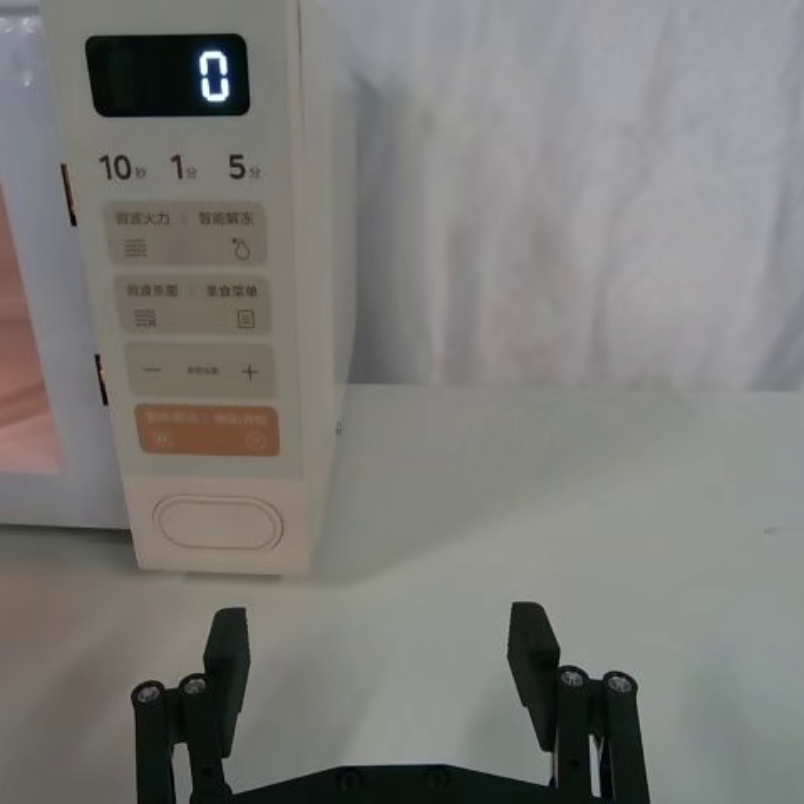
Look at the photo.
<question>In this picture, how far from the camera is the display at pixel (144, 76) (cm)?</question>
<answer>It's roughly 21.4 cm from the lens.</answer>
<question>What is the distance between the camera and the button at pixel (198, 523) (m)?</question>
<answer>The depth is 0.292 m.</answer>
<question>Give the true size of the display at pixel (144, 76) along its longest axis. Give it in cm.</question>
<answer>5.2 cm, roughly.</answer>
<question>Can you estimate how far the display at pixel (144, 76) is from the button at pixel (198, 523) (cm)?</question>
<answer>Just about 17.8 cm.</answer>
